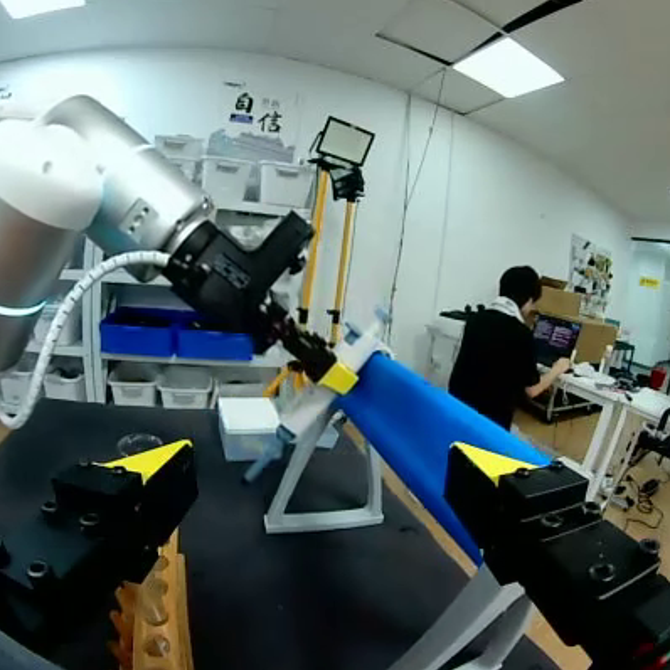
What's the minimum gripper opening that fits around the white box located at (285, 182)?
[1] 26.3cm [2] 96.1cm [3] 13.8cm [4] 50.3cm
[1] 26.3cm
